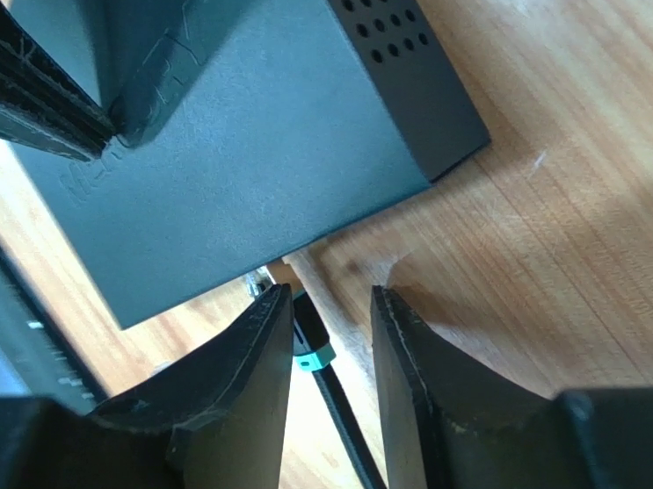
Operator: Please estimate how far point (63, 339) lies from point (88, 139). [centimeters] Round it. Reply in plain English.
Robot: distance from point (63, 339) to point (88, 139) is roughly 26 centimeters
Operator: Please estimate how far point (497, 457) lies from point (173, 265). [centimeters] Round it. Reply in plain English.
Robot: distance from point (497, 457) to point (173, 265) is roughly 13 centimeters
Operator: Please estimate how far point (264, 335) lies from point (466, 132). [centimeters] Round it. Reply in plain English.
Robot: distance from point (264, 335) to point (466, 132) is roughly 5 centimeters
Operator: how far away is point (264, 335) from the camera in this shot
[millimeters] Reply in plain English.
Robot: The range from the camera to point (264, 335) is 106 millimeters.
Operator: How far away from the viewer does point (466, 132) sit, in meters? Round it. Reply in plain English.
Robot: The distance between the lens and point (466, 132) is 0.11 meters.
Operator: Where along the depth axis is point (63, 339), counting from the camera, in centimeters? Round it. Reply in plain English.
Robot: The estimated depth of point (63, 339) from the camera is 37 centimeters.
